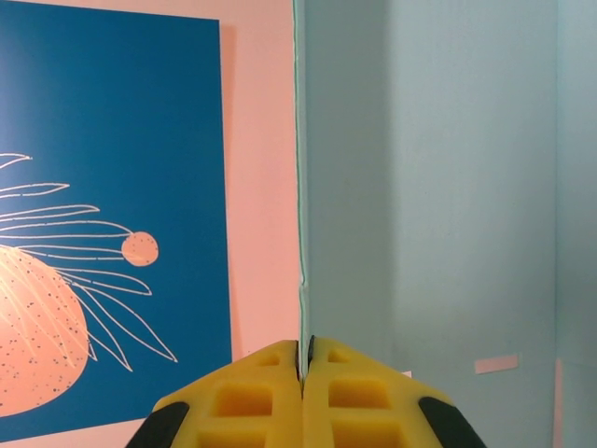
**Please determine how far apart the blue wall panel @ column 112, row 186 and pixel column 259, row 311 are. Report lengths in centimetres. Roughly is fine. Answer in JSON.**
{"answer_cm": 20}

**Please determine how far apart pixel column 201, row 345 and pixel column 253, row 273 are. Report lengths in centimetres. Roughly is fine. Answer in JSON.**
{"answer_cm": 10}

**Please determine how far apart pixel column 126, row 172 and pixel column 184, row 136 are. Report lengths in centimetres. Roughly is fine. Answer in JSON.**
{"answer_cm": 7}

